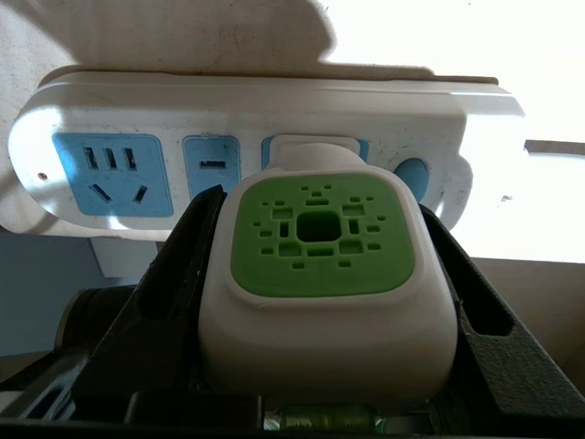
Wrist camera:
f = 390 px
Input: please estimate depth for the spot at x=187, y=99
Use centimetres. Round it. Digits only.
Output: 12
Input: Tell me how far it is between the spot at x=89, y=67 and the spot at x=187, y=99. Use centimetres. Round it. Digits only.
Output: 4
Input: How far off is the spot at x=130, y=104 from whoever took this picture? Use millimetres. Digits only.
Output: 117
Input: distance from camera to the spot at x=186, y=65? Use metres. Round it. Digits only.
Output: 0.13
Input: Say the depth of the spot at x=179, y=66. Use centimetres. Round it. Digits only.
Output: 13
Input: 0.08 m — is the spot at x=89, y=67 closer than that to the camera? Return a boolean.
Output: False
